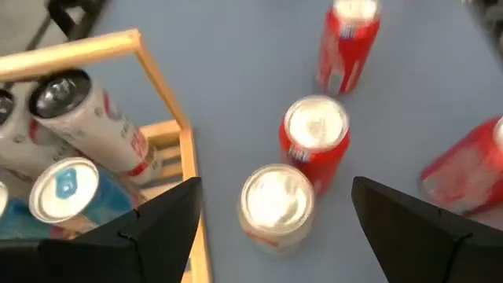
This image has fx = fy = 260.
left or right of the gripper, the blue-tabbed can at column 79, row 196? Format: JSON
Answer: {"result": "left"}
left or right of the gripper, the red Fanta can at column 354, row 16? Format: JSON
Answer: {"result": "right"}
From the hand camera, give the blue-tabbed can at column 79, row 196's vertical offset from the gripper centerline. (Unit: cm) Format: JSON Use signs: + is down.
Answer: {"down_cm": 5.3}
how much distance between gripper fingers and the silver can at column 277, row 201
(Unit: cm) Format: JSON
Answer: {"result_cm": 10.7}
